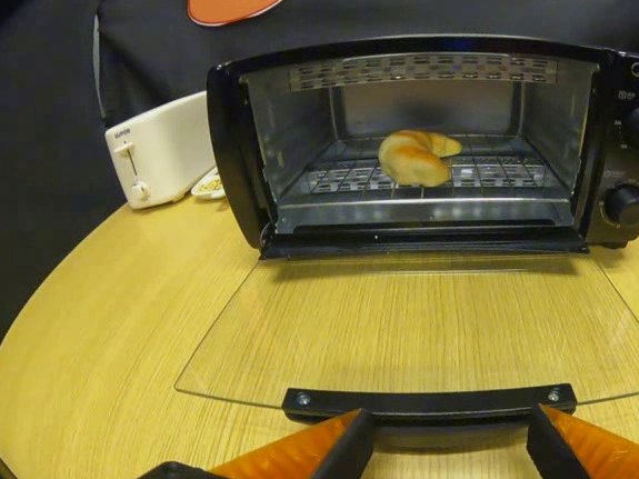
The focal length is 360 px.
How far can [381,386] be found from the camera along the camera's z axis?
180mm

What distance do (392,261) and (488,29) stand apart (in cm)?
56.0

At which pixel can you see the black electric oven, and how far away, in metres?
(440, 146), 0.296 metres

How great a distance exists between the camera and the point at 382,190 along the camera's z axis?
29.2cm

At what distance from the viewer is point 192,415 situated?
7.56 inches

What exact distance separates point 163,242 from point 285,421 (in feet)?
1.013

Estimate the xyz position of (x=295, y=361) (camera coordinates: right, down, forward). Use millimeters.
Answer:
(-20, 85, 213)

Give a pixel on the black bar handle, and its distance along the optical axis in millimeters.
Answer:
(429, 401), 131 millimeters

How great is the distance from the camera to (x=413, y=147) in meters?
0.271

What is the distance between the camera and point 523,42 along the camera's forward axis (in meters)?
0.154

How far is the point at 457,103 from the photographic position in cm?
38.8

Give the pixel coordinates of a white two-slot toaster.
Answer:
[157,151]

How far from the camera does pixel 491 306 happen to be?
0.210m

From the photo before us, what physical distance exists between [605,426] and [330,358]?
165 mm

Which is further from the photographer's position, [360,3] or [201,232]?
[360,3]

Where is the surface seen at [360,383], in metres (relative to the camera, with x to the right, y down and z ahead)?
(0.018, 0.092, 0.185)

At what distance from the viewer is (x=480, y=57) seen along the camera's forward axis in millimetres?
173

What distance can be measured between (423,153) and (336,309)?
0.494 ft

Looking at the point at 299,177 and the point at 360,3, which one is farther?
the point at 360,3

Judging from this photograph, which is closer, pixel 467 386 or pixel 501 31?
pixel 467 386

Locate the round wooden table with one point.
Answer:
[85, 346]
